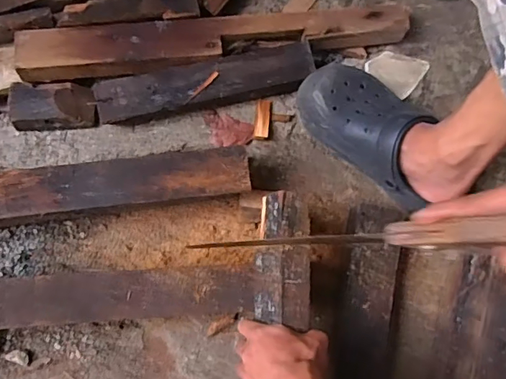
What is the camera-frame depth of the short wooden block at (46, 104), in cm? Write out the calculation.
Edge pixels: (8, 107), (96, 107)
Real size parallel to the image plane ≈ 12.5 cm
Size in pixels = 96 - 8 = 88 px
Focal length ≈ 490 px
Depth = focal length · real size / size in pixels = 490 · 12.5 / 88 = 69.6 cm
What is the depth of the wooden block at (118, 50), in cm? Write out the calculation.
Edge pixels: (14, 59), (222, 43)
Real size parallel to the image plane ≈ 29.8 cm
Size in pixels = √((222 - 14)² + (59 - 43)²) = 209 px
Depth = focal length · real size / size in pixels = 490 · 29.8 / 209 = 69.9 cm
